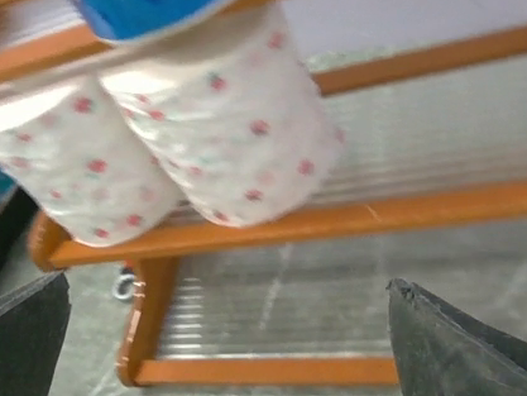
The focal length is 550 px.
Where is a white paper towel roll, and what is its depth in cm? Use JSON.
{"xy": [218, 98], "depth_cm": 27.2}
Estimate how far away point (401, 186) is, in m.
0.51
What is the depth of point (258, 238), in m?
0.34
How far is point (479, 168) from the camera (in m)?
0.49
